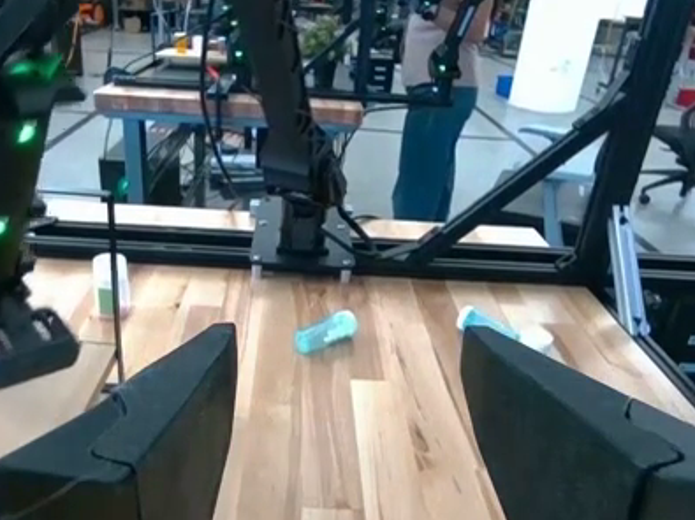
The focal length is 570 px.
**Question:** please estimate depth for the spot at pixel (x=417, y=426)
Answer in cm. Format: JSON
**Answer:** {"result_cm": 47.7}

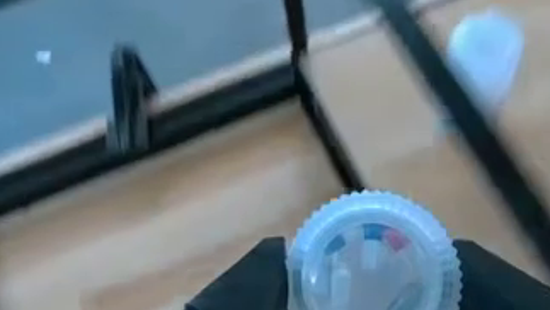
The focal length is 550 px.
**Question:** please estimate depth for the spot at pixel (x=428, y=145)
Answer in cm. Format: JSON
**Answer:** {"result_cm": 28.0}

